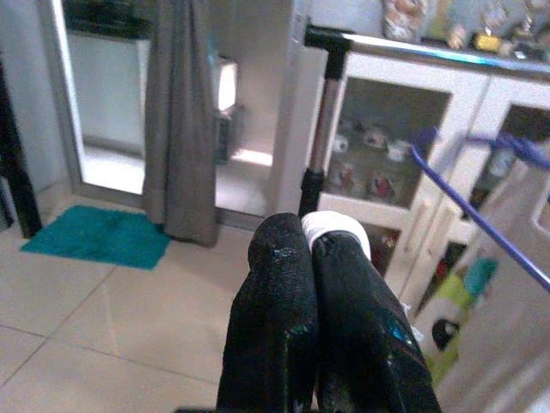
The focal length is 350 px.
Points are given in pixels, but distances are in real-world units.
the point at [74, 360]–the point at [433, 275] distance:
101.4 centimeters
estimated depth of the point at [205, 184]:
123.1 centimeters
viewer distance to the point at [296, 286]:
6.5 centimeters
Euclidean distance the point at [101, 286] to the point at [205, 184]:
47.9 centimeters
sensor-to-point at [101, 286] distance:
114.6 centimeters
